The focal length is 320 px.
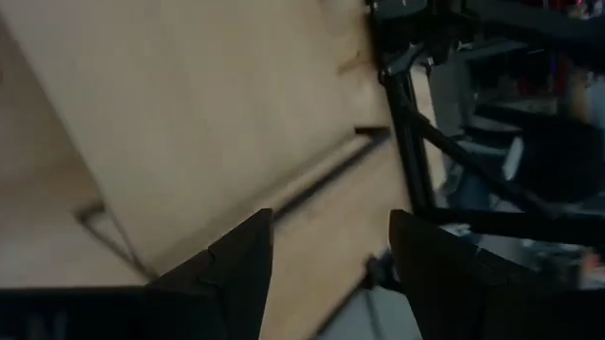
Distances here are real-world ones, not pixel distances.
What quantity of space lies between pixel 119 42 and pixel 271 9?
0.107m

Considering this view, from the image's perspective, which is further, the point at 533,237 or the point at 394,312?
the point at 394,312

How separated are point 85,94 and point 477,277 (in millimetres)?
167

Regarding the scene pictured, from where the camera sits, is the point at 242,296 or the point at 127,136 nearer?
the point at 242,296

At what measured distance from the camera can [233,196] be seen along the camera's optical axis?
0.197 metres

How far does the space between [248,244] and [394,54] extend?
0.574 metres

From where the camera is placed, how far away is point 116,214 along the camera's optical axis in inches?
6.00

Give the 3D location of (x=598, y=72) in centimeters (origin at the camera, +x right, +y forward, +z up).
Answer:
(46.5, 49.3, 15.4)

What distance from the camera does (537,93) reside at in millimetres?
2576

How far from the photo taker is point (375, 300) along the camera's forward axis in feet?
1.907

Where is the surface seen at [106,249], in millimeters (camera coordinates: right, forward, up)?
(-176, 283, -72)

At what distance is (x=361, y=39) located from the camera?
547mm

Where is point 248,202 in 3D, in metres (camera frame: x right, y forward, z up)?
(-0.035, 0.209, -0.021)

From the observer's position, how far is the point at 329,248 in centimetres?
48.7

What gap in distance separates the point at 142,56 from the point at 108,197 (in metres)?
0.073

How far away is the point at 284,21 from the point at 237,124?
89 millimetres

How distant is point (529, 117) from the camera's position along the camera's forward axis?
186.7cm

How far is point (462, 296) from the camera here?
65mm

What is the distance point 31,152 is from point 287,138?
0.665ft

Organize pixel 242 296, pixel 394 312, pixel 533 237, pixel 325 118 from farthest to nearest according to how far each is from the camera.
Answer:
pixel 394 312 → pixel 533 237 → pixel 325 118 → pixel 242 296

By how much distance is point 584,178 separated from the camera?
1.718 metres

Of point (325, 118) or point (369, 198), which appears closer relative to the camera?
point (325, 118)

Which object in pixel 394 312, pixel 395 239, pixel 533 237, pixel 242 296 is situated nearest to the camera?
pixel 242 296
